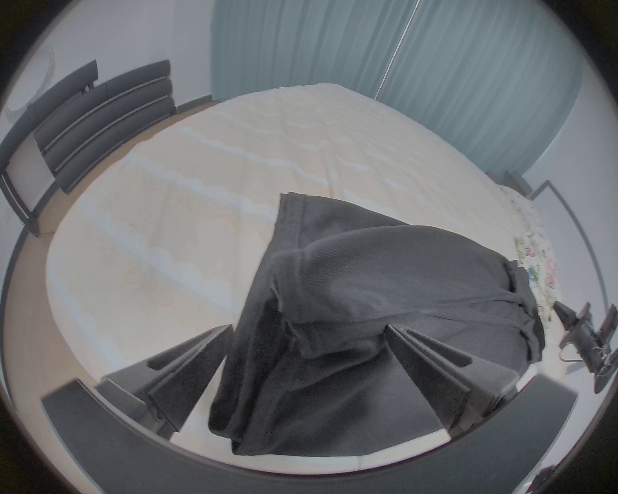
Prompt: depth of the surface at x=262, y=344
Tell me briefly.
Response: It's 3.4 inches away.

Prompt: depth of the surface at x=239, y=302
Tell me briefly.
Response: It's 3.8 inches away.

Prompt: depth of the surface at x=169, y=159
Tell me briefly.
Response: It's 5.7 inches away.

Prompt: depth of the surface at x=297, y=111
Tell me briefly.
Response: It's 11.9 inches away.

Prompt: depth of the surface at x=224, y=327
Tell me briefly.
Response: It's 3.2 inches away.

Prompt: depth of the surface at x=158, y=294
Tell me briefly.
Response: It's 3.4 inches away.

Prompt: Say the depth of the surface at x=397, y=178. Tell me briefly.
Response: Looks like 9.3 inches.

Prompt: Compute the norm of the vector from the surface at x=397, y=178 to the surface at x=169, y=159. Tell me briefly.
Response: The distance is about 12.4 inches.

